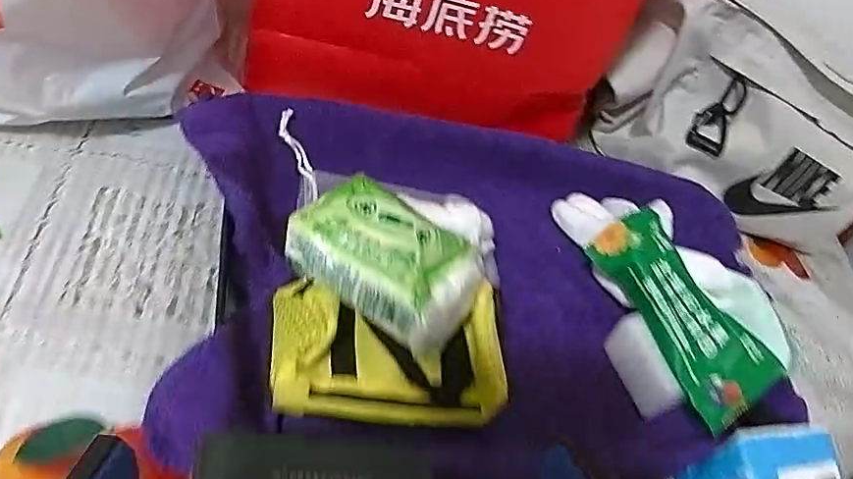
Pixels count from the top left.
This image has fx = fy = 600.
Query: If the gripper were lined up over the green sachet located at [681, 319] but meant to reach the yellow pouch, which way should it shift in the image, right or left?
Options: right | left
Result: left
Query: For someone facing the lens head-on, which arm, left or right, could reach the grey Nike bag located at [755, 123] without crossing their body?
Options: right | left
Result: left
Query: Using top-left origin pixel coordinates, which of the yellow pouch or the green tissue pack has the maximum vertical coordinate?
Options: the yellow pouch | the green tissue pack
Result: the yellow pouch
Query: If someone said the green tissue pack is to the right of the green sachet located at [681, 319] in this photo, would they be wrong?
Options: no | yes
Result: yes
